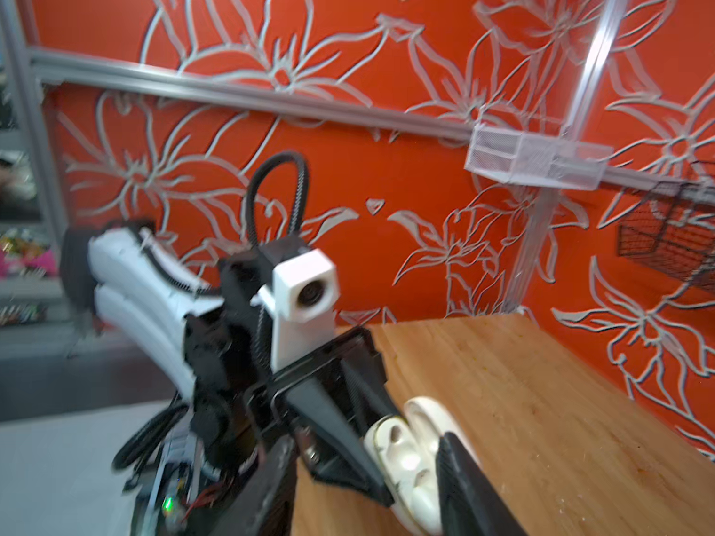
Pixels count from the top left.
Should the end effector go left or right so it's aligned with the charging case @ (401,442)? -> Right.
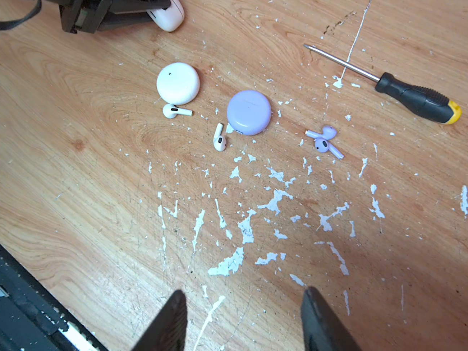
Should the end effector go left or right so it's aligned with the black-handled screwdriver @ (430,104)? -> Right.
